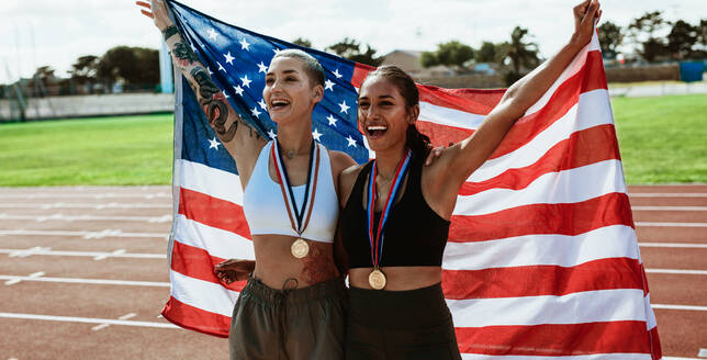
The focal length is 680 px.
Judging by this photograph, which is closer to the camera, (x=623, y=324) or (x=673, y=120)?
(x=623, y=324)

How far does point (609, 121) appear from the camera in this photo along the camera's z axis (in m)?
3.06

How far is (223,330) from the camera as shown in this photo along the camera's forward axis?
4.17m

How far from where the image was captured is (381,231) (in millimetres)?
2650

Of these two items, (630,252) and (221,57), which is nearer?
(630,252)

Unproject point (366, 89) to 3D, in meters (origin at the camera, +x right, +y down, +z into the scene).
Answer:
(0.05, -0.37, 2.79)

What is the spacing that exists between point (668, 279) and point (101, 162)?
66.0ft

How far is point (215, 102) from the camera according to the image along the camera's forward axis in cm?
362

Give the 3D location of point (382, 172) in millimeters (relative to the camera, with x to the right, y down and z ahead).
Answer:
(121, -30, 2836)

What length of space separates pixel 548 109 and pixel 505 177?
47 cm

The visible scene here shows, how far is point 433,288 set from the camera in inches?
106

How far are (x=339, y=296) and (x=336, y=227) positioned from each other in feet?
0.98

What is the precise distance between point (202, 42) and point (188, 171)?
0.81 meters

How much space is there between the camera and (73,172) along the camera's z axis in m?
20.7

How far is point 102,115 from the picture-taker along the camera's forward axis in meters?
62.8

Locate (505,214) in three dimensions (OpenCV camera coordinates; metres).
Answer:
(0.80, 0.18, 3.56)

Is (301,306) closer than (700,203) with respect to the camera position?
Yes

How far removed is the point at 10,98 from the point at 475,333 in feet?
228

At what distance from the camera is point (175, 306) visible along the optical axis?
420 cm

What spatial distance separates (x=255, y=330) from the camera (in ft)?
9.53

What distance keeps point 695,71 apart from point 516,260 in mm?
77592

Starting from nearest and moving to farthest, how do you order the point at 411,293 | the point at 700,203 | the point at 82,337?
the point at 411,293 → the point at 82,337 → the point at 700,203

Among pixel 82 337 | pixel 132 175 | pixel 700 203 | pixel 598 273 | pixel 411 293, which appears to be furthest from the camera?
pixel 132 175
